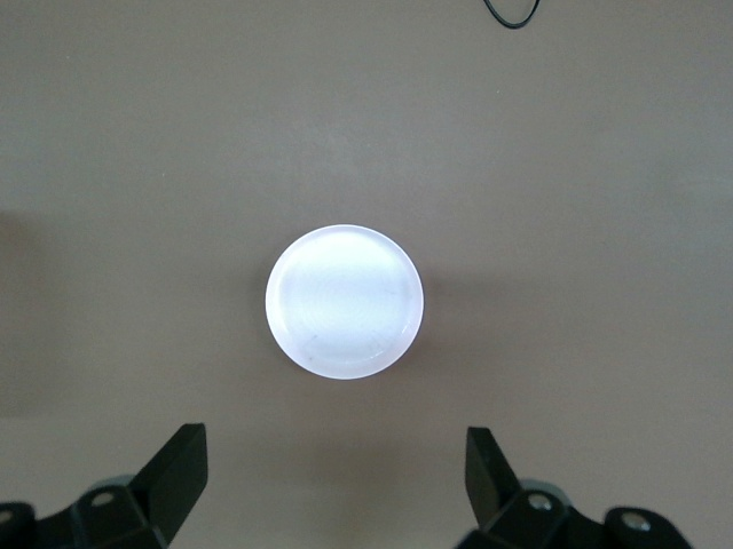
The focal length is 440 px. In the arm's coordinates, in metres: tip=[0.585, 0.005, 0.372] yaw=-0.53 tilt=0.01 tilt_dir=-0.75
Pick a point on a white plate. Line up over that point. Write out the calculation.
White plate: at (345, 300)
Going straight down, the gripper lands at: (354, 289)
Offset right in the picture ≈ -0.011 m
Offset up in the picture ≈ -0.013 m
Picture right, in the arm's axes = (cos(yaw), sin(yaw)) = (cos(-0.53), sin(-0.53)) = (0.863, -0.506)
Picture up, in the arm's axes = (-sin(yaw), cos(yaw)) = (0.506, 0.863)
Move = offset right · picture right + offset up · picture up = -0.011 · (0.863, -0.506) + (-0.013) · (0.506, 0.863) = (-0.016, -0.006) m
New position = tip + move = (0.585, 0.005) + (-0.016, -0.006) = (0.569, -0.001) m
Distance to move = √((-0.016)² + (-0.006)²) = 0.017 m
Lined up already (within 0.02 m)? 0.017 < 0.02, so yes
